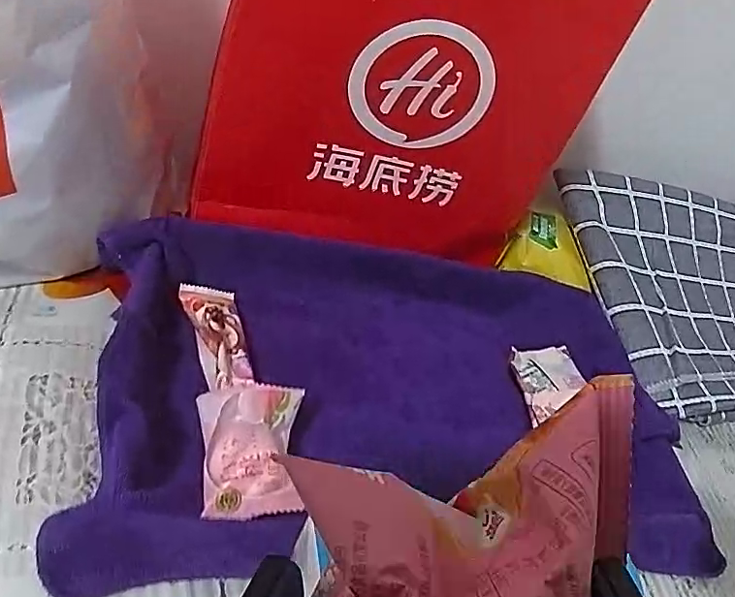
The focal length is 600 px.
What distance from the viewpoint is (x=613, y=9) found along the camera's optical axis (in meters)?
0.31

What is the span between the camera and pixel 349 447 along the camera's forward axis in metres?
0.31

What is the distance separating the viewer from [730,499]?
38.0cm

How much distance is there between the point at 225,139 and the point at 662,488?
0.34 metres

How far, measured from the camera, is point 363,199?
38.0cm

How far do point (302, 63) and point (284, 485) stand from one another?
0.22 meters

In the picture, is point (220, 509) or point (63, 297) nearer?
point (220, 509)

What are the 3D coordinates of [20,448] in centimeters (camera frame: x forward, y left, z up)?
(25.2, 17.3, -6.4)

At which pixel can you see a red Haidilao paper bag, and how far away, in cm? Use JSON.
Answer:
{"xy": [404, 72], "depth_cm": 31.9}

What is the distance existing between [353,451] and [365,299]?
0.12 meters

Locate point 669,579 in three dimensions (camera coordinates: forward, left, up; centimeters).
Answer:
(30.6, -18.7, -17.0)

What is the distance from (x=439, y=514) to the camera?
10.3 centimetres

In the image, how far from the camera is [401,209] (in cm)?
38.8

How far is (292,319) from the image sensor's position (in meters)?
0.37

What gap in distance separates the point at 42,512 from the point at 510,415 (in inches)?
11.00

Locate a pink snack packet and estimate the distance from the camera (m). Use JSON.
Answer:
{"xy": [452, 548], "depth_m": 0.096}

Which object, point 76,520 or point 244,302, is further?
point 244,302

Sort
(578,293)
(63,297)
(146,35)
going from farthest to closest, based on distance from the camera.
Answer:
(578,293) → (146,35) → (63,297)

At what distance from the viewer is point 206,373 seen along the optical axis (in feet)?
1.04

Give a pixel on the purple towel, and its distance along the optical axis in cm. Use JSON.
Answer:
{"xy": [375, 334], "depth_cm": 38.4}
